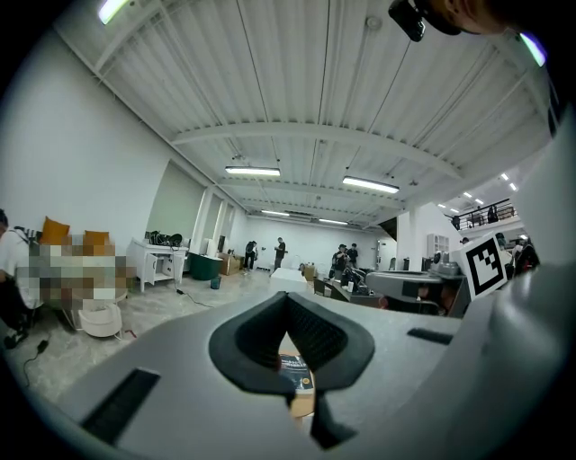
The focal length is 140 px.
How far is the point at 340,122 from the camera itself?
1.49 metres

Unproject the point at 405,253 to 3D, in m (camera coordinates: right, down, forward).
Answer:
(3.550, 0.801, 3.272)

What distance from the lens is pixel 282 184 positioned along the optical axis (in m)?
3.53

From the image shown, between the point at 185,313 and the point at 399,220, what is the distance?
566.2 cm

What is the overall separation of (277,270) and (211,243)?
2600mm

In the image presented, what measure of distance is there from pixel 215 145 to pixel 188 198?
62.79 inches

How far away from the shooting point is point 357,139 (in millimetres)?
1526

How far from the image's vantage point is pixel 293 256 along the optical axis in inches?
188.31

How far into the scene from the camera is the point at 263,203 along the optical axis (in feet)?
16.01

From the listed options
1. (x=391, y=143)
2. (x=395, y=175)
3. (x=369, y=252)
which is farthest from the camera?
(x=369, y=252)

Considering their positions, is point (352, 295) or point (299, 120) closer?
point (352, 295)

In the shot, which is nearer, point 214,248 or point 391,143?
point 391,143

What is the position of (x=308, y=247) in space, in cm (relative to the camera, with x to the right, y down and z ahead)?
(75.7, 73.0, 479.4)

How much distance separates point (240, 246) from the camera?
5111 millimetres

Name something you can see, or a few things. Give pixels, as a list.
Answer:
- book [294,364]

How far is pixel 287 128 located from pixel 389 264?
5.68 meters

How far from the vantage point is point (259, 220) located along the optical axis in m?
5.05

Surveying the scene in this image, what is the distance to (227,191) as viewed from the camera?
14.045 ft
